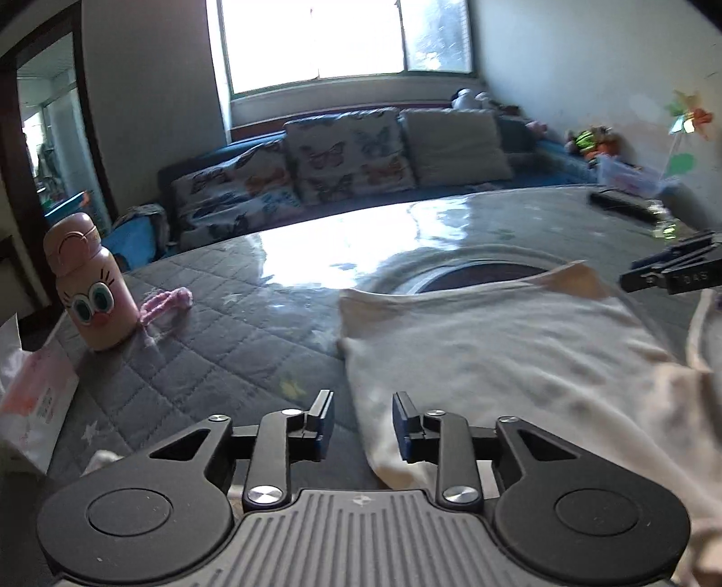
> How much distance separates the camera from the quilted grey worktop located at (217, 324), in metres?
0.3 metres
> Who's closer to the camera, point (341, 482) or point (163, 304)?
point (341, 482)
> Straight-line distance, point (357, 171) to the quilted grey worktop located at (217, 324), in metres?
1.5 metres
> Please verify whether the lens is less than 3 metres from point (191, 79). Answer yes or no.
yes
